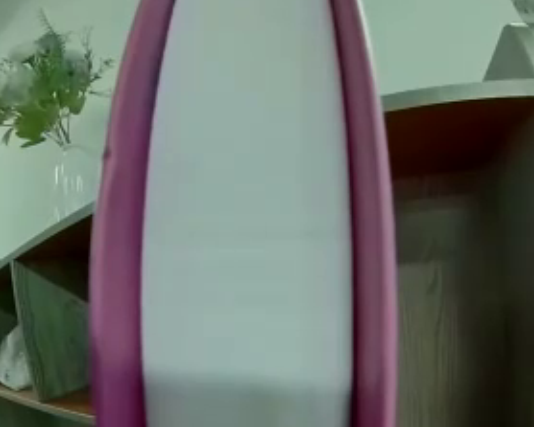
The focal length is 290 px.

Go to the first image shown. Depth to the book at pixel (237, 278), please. Approximately 0.057 metres
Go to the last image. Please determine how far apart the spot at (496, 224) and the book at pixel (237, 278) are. Approximately 0.279 metres
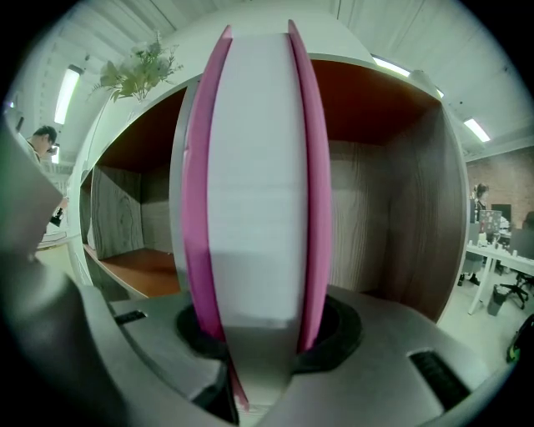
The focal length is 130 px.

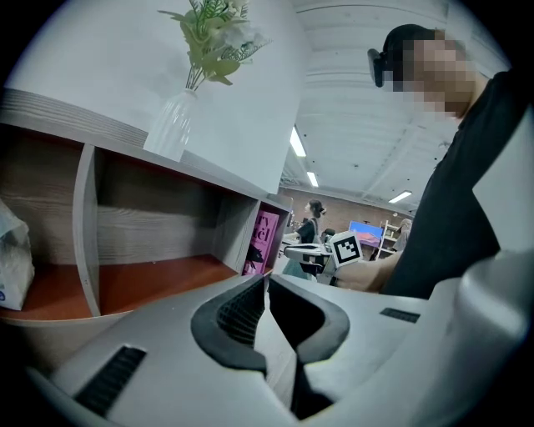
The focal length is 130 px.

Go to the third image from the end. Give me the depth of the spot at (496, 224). Approximately 0.232 metres
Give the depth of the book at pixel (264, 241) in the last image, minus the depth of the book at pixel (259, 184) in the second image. 0.294 metres
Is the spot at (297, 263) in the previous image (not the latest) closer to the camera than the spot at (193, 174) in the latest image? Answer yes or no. Yes
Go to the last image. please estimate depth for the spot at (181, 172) Approximately 0.141 metres
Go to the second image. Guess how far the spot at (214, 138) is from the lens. Approximately 0.060 metres
